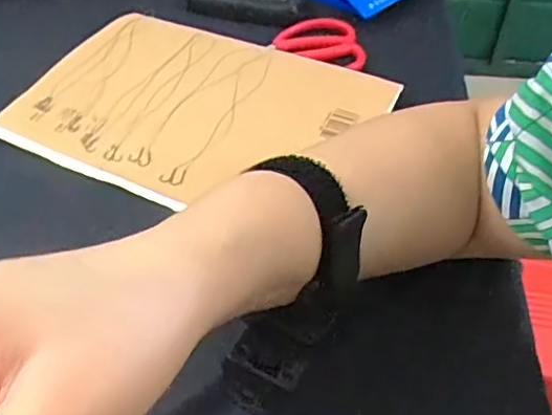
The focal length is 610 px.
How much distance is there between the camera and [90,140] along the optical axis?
0.44m

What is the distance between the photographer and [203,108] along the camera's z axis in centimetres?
45.5

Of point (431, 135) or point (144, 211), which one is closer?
point (431, 135)

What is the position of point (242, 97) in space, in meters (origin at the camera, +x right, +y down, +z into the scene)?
(-0.026, -0.084, 0.464)

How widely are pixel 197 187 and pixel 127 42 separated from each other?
175 mm

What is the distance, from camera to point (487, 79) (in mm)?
1855

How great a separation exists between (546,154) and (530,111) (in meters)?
0.02

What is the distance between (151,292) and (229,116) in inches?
11.83

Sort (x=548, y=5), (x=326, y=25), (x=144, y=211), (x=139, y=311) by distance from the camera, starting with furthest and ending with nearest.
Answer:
(x=548, y=5) > (x=326, y=25) > (x=144, y=211) > (x=139, y=311)

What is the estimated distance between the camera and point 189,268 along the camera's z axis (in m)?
0.19

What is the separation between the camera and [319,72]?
49.4cm

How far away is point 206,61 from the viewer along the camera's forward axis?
1.600ft

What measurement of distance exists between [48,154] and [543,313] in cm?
55.4

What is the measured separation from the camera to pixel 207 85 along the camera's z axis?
0.46m

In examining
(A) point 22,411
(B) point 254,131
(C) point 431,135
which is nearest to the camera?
(A) point 22,411

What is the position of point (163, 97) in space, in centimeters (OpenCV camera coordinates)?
(-8.5, -8.3, 46.0)

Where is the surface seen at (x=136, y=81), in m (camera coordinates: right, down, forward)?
(-0.111, -0.101, 0.480)

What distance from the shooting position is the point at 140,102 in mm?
461

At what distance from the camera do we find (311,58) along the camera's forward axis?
0.52 m

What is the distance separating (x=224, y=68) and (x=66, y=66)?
130mm

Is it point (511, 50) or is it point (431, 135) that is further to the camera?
point (511, 50)

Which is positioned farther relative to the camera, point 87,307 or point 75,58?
point 75,58

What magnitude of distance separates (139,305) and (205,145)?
0.28 metres
